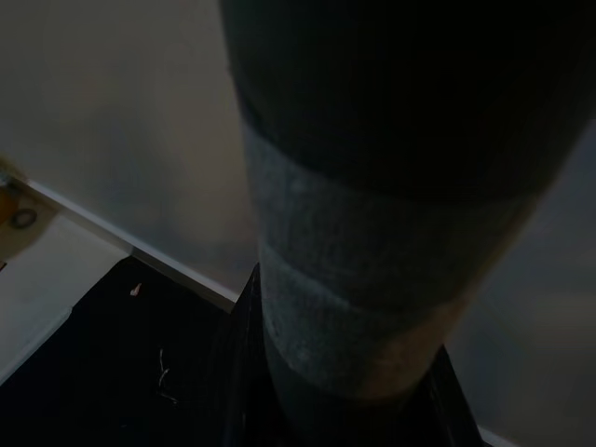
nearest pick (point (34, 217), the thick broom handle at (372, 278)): The thick broom handle at (372, 278)
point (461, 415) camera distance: 6 cm
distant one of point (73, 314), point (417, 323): Point (73, 314)
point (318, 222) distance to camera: 5 cm
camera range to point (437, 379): 6 cm
